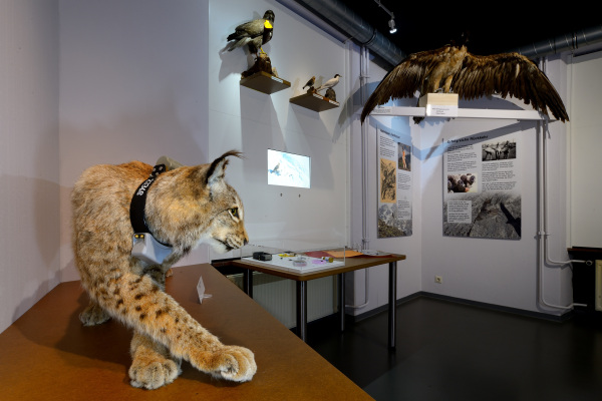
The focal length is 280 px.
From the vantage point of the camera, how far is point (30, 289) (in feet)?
3.37

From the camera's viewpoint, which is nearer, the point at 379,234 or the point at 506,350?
the point at 506,350

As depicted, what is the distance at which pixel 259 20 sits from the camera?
2.37 meters

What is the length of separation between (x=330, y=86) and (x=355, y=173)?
1.16 meters

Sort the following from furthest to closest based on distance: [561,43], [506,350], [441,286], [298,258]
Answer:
[441,286] > [561,43] > [506,350] > [298,258]

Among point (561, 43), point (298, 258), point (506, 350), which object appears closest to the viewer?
point (298, 258)

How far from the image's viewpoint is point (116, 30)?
1.64 metres

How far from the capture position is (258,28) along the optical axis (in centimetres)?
237

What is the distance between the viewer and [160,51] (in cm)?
182

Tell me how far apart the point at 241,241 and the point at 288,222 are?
2.14m

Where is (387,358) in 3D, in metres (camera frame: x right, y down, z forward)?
(0.78, 1.43, 2.56)

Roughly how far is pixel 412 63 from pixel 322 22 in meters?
1.15

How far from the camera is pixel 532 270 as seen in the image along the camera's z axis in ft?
12.1

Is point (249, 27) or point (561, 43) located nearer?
point (249, 27)

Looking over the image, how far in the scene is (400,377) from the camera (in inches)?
89.3

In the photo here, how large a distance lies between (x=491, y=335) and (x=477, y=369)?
92cm

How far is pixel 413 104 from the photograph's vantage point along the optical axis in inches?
184

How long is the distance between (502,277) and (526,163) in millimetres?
1565

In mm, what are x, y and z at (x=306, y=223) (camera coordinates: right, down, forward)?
(60, 245, 3080)

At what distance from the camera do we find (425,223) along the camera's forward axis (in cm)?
464

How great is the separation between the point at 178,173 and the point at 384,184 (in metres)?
3.52

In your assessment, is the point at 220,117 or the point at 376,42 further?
the point at 376,42

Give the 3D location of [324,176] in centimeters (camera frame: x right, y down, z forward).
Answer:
(27, -27, 330)
